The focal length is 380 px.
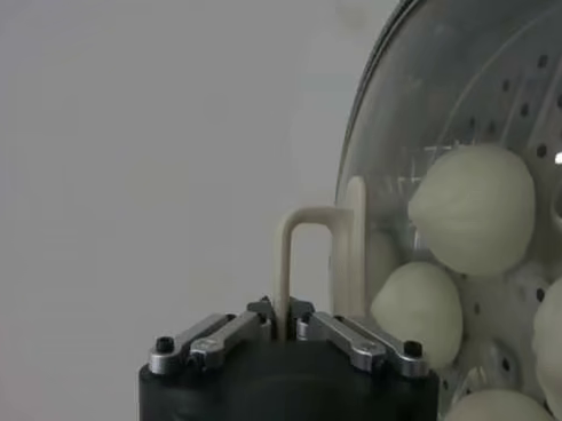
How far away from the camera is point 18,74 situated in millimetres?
468

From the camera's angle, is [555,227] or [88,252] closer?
[555,227]

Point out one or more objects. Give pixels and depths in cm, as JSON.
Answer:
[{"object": "steamed baozi", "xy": [471, 209], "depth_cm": 19.0}]

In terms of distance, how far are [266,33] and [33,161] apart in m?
0.351

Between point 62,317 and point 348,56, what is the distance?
52.6cm

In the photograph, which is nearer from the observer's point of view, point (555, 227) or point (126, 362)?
point (555, 227)

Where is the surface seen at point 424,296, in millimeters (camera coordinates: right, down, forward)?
(100, 60, 267)

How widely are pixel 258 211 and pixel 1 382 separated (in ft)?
1.315

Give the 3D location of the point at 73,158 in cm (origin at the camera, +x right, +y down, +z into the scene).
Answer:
(-27.1, -6.8, 47.7)

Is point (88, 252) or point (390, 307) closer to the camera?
point (390, 307)

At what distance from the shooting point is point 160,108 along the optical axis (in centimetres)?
49.6

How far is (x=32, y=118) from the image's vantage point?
1.539 ft

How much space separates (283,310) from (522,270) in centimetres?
13.6

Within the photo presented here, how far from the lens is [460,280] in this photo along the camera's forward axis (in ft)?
0.879

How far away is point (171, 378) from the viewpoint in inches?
5.52

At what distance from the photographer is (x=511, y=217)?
188 mm

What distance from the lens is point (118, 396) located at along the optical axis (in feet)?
1.608

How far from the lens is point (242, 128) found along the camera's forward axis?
1.679 ft
